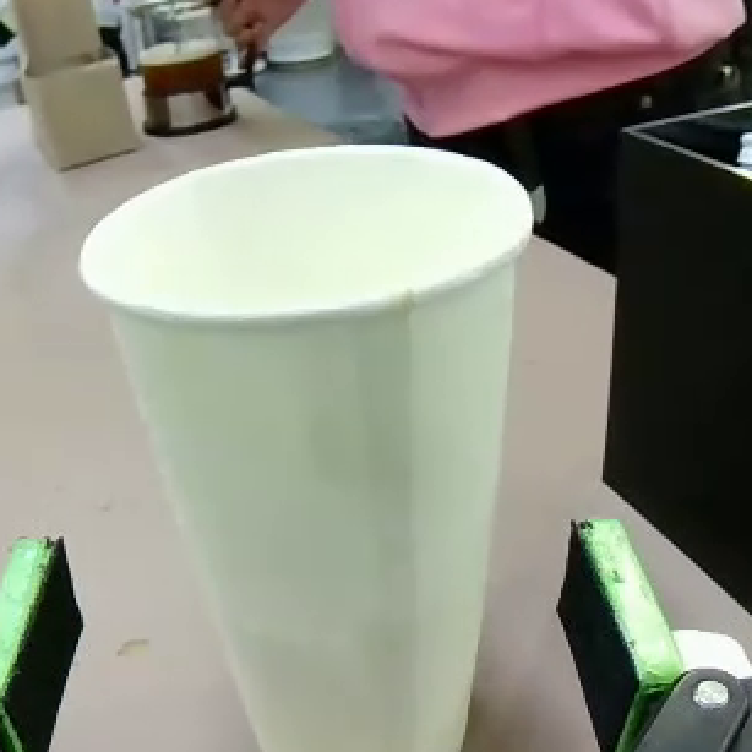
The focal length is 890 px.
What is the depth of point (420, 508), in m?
0.163
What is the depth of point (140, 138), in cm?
85.7
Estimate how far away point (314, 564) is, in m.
0.167
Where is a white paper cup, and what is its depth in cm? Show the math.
Position in the image: (307, 255)
Opposite edges: (246, 709), (318, 150)
Apparent size = √((318 − 246)² + (709 − 150)²) = 564 px
True size ≈ 14.3 cm
Depth = focal length × true size / apparent size = 890 × 14.3 / 564 = 22.6 cm
